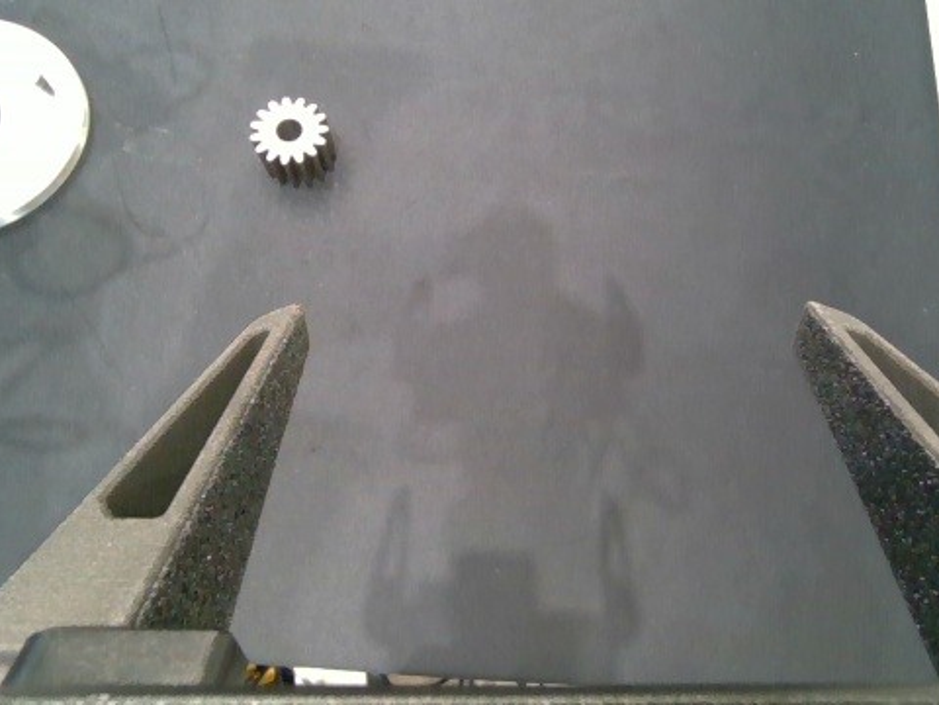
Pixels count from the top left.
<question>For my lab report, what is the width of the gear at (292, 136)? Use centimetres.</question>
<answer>Something like 4.0 cm.</answer>
